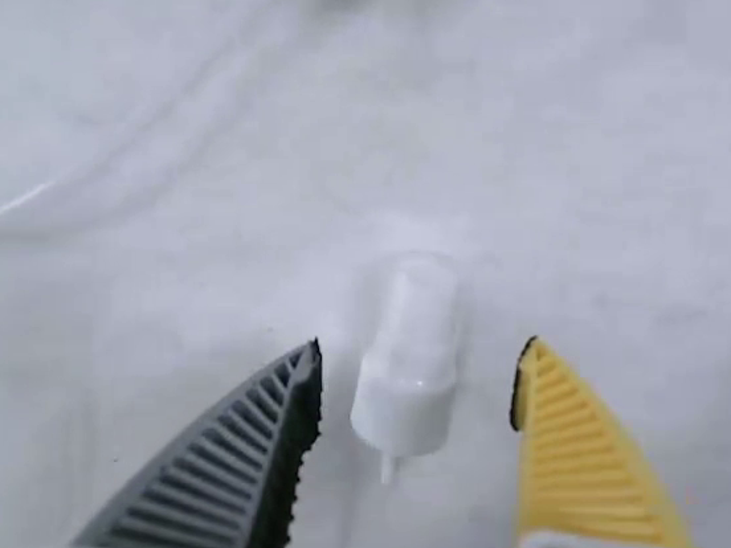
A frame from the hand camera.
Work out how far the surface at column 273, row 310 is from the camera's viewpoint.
~0.147m

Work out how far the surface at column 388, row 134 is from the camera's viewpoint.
~0.132m

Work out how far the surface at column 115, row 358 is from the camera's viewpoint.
~0.151m

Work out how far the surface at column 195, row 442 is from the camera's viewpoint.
~0.098m

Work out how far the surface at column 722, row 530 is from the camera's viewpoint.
~0.174m

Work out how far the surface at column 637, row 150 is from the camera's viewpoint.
~0.135m

